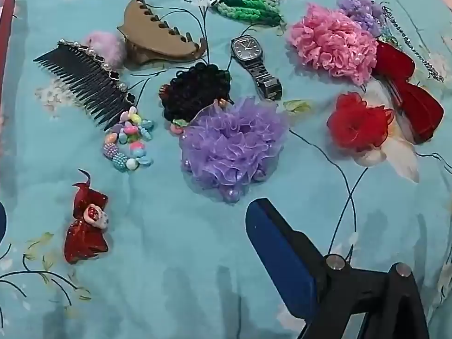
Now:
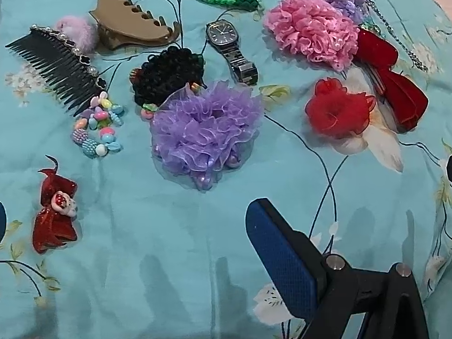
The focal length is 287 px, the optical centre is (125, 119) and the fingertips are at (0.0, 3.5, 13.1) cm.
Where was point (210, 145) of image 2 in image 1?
[239, 160]
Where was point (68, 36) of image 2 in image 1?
[97, 52]
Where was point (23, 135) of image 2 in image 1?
[54, 149]
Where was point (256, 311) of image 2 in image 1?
[280, 319]
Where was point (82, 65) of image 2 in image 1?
[111, 80]
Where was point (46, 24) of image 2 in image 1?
[74, 39]
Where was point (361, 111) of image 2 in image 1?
[380, 123]
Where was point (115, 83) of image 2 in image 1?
[144, 98]
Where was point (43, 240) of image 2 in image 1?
[75, 251]
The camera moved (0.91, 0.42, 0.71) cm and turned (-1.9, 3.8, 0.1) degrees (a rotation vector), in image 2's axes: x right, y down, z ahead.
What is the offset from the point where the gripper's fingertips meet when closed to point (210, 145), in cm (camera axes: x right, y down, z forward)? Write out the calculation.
Same point in image 1: (239, 160)
Lens distortion: small
Corrected for the turn = (239, 160) rotated by (1.9, -3.8, -0.1) degrees = (217, 149)
Parallax in x = 217 − 210 = 7 px, too small to triangulate
Estimated depth ≈ 18.0 cm
Right of the camera ≈ 5.5 cm
Down from the camera ≈ 1.7 cm
From the fingertips = (right, down, depth) − fingertips = (5.5, 1.7, 18.0) − (0.0, 3.5, 13.1) = (5.5, -1.8, 4.9) cm
Between the fingers? no
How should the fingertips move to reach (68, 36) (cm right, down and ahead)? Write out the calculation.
Same point in image 1: (97, 52)
Lens distortion: small
Corrected for the turn = (97, 52) rotated by (1.9, -3.8, -0.1) degrees = (77, 41)
Parallax in x = 77 − 68 = 9 px, too small to triangulate
Estimated depth ≈ 27.4 cm
Right of the camera ≈ -5.7 cm
Down from the camera ≈ -8.2 cm
From the fingertips = (right, down, depth) − fingertips = (-5.7, -8.2, 27.4) − (0.0, 3.5, 13.1) = (-5.7, -11.7, 14.3) cm
Between the fingers? no
